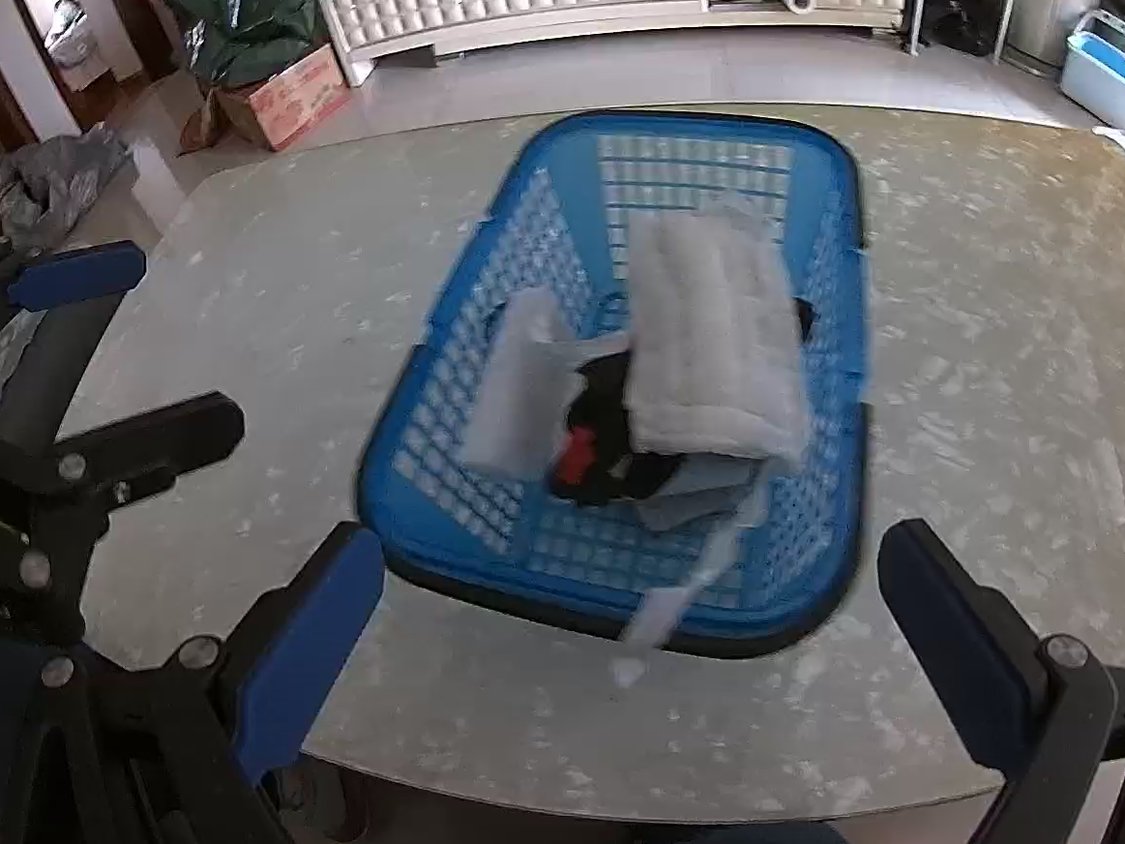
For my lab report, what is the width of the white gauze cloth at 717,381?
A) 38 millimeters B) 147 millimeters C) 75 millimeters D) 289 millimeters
C
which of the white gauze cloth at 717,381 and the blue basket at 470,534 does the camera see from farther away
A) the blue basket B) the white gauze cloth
A
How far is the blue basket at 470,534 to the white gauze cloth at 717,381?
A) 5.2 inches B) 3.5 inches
A
